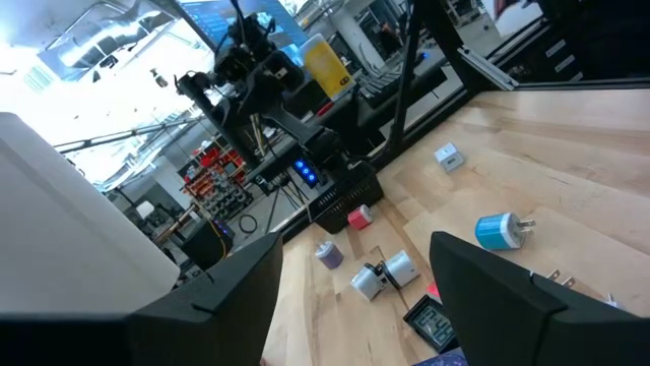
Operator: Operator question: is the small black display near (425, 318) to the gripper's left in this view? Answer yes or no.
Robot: No
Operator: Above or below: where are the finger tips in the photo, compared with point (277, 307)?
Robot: Above
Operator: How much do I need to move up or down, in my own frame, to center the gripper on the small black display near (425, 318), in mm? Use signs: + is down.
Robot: +164
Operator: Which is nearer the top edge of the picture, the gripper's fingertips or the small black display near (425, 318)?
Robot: The gripper's fingertips
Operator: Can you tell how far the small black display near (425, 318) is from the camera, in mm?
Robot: 305
